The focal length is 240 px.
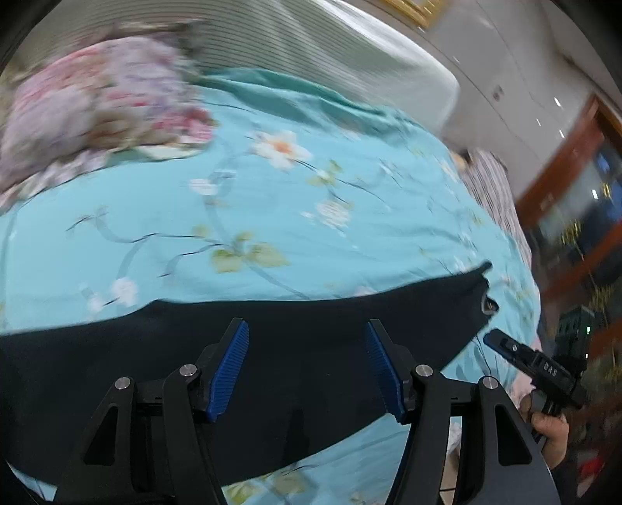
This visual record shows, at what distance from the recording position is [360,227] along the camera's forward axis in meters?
0.337

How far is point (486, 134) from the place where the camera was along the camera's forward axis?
44.54 inches

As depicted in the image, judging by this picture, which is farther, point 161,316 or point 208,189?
point 208,189

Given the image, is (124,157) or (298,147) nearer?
(124,157)

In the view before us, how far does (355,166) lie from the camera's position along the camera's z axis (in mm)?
414

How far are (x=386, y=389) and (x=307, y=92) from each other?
0.557 metres

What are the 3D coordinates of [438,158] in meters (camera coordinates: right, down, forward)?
(0.432, -0.338, 0.646)

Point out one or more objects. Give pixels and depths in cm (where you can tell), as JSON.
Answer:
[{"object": "turquoise floral bedsheet", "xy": [272, 202], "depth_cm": 31.0}, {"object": "striped cloth", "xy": [494, 194], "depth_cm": 109.6}, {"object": "floral pillow", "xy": [97, 105]}]

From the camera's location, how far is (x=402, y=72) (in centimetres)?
50.1

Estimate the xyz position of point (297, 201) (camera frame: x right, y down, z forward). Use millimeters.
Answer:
(-11, -84, 329)

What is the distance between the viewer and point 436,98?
2.006 ft

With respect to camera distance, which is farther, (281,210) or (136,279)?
(281,210)

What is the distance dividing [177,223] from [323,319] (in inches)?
7.46

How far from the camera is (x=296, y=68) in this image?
397mm

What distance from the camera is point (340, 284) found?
273 mm

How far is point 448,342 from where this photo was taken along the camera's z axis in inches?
10.27

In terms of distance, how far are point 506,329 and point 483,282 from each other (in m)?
0.118

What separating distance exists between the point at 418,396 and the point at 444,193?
0.583m
